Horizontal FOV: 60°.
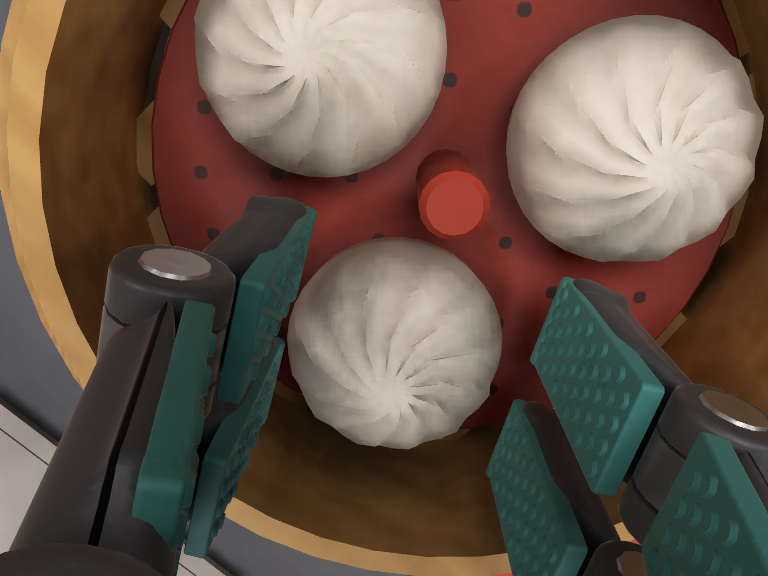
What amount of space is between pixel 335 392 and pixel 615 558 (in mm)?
65

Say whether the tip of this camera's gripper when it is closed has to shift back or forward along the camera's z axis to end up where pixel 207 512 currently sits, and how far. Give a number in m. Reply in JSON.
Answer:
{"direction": "back", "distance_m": 0.024}

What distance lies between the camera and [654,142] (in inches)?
4.68

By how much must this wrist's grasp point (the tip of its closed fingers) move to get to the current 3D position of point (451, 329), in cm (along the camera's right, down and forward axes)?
(1.0, -1.0, 1.2)

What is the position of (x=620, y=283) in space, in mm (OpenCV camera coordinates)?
(59, -1, 165)

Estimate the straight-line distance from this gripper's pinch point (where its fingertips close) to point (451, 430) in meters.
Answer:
0.03

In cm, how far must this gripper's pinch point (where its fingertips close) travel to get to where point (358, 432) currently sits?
2.8

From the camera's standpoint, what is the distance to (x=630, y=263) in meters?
0.16

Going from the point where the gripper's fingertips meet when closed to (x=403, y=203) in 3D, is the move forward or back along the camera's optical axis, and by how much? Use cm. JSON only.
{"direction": "forward", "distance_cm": 3.1}

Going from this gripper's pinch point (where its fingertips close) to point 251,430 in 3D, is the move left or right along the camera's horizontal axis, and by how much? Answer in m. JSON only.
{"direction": "left", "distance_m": 0.029}

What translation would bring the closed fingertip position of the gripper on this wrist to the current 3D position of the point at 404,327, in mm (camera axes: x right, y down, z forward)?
(0, -11, 10)

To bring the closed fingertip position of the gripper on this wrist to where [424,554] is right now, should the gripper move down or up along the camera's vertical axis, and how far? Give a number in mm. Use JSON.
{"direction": "down", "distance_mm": 39}

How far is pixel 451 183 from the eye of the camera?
0.13 m

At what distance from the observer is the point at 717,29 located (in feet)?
0.47

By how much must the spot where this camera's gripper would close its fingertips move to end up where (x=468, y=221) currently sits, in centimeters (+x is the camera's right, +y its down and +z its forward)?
(1.2, -3.2, 0.2)

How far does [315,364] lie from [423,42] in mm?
70

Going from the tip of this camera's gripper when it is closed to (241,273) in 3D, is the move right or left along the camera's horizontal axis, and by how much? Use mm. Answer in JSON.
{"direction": "left", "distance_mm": 26}

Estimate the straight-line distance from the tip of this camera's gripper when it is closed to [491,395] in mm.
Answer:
56

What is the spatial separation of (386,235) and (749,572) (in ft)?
0.37

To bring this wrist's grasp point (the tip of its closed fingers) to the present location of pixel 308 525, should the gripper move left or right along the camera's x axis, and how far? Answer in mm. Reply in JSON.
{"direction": "left", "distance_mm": 21}
